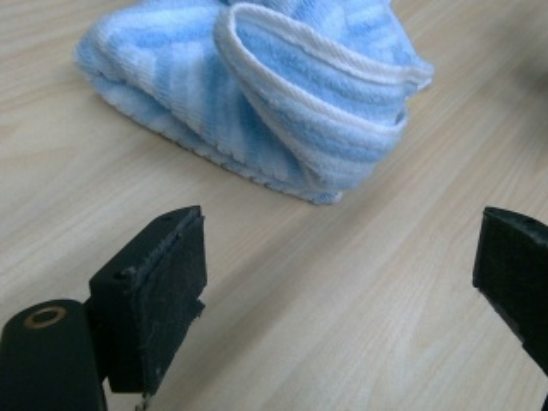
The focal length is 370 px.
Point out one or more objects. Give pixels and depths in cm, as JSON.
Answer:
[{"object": "towel", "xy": [271, 84], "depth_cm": 11.6}]

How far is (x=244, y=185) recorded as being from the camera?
0.18 metres

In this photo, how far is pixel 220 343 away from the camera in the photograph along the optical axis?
0.15 m

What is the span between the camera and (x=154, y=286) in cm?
7.3

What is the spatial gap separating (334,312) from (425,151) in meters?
0.12

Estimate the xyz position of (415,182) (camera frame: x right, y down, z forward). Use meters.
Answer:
(0.081, -0.013, 0.205)

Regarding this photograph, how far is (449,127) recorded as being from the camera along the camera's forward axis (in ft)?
0.75

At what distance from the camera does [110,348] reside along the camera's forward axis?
70 mm

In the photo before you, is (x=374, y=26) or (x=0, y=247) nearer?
(x=0, y=247)

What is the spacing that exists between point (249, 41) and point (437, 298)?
0.483 ft

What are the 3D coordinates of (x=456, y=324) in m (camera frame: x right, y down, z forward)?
(0.091, 0.059, 0.177)

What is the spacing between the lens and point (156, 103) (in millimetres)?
163

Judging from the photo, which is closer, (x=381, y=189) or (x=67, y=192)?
(x=67, y=192)

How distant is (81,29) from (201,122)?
0.09 m

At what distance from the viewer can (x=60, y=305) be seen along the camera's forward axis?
6.9 centimetres

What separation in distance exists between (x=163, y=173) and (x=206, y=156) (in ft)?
0.07

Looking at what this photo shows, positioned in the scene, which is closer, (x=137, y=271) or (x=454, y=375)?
(x=137, y=271)

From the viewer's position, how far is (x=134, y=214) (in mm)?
161
